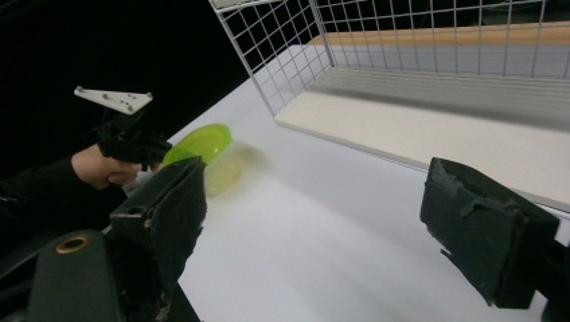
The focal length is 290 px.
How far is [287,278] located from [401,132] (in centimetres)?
20.2

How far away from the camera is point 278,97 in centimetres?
54.1

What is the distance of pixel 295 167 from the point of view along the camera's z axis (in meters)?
0.383

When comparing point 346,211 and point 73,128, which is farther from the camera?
point 73,128

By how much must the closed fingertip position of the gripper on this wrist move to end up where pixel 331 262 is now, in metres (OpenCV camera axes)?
(0.034, 0.087, 0.154)

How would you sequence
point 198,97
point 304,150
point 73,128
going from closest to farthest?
point 304,150
point 73,128
point 198,97

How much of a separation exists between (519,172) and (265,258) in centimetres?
24.0

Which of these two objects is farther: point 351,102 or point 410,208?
point 351,102

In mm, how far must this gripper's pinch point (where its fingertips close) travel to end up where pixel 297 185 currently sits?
246

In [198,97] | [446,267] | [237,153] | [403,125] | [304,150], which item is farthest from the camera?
[198,97]

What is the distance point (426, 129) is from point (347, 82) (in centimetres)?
17.6

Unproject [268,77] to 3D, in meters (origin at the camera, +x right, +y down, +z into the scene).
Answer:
(-0.035, -0.181, 0.631)

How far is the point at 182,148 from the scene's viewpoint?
1.416 ft

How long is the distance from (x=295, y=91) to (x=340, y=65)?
0.303 ft

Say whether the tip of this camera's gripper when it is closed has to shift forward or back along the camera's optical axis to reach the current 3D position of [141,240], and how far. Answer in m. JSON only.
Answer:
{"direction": "back", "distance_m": 0.050}

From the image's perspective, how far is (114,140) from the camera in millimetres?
406

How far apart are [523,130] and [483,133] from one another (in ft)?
0.102

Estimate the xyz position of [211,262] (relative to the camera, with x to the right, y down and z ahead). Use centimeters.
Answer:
(-8.1, 11.3, 32.4)

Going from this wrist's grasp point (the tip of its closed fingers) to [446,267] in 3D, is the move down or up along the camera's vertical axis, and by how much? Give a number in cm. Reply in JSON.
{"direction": "down", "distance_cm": 7.6}

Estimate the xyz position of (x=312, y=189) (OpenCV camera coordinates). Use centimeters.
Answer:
(3.3, 3.4, 34.1)

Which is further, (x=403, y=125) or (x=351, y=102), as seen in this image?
(x=351, y=102)

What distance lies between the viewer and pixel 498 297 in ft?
0.219

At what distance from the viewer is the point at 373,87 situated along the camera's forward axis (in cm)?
42.0

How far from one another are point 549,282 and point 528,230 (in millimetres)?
12

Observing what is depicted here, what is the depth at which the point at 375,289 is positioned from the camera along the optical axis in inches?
9.20

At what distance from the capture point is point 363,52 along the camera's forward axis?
20.43 inches

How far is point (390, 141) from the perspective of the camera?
0.328 metres
